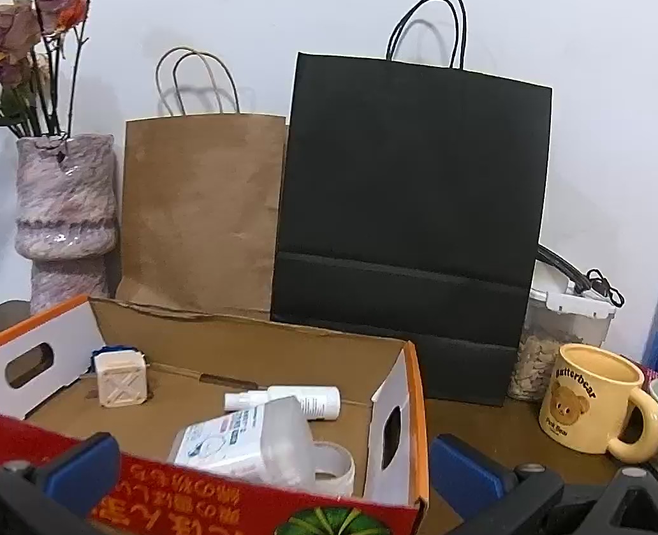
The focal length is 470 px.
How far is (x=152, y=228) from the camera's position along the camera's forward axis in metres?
0.532

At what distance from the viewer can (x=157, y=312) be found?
0.439m

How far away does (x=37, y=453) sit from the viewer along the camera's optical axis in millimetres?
218

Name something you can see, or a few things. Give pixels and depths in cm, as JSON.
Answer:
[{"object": "white tape roll", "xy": [336, 468], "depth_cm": 30.9}, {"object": "yellow bear-print mug", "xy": [594, 410], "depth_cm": 36.9}]

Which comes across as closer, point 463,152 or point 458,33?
point 463,152

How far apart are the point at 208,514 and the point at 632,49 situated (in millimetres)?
676

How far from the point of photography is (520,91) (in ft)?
1.341

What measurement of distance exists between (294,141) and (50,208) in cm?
28.5

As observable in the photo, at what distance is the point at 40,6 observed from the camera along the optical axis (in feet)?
1.163

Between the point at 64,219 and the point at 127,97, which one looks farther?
the point at 127,97

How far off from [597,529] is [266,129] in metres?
0.495

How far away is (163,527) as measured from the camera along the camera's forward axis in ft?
0.717

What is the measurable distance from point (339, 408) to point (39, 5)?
49.0 cm

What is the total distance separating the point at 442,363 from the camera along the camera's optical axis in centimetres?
46.3

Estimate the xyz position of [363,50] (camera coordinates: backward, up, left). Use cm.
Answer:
(-52.2, 25.9, -4.5)

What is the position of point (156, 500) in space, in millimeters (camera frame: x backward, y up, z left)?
(-214, -121, 89)

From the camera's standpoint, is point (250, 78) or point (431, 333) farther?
point (250, 78)

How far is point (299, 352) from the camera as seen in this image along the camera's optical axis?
42.9cm
